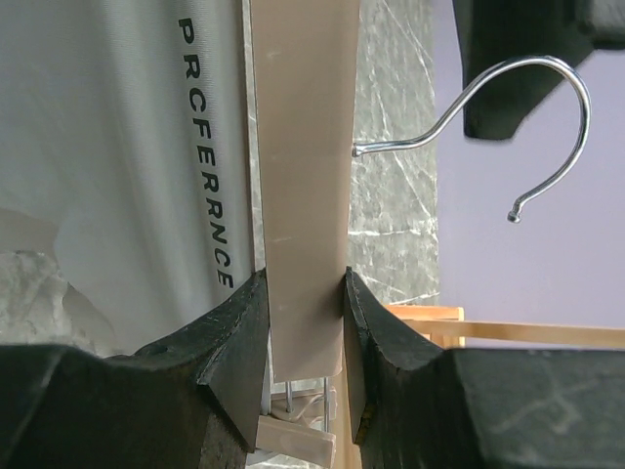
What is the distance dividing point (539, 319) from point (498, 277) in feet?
0.263

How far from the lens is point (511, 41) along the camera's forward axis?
0.426 ft

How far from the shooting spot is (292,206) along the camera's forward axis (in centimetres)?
12.1

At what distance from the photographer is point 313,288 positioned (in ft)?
0.451

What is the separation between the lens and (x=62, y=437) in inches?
1.50

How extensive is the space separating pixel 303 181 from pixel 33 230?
0.221 meters

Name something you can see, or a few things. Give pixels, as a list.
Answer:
- underwear waistband (208, 156)
- hanger bar (303, 147)

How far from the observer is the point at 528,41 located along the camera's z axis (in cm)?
13.0

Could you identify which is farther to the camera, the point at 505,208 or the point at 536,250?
the point at 505,208

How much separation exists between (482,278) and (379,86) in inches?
13.02

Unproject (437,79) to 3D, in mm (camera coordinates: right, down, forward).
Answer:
(216, -279, 697)

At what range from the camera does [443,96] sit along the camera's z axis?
2.250ft

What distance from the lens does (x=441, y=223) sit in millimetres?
651

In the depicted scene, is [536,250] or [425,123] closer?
[536,250]

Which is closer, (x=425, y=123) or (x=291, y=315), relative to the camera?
(x=291, y=315)

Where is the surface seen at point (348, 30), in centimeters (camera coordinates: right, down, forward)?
(0.7, -5.3, 10.0)

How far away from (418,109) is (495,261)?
275 millimetres

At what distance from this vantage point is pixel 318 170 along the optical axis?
0.378 ft
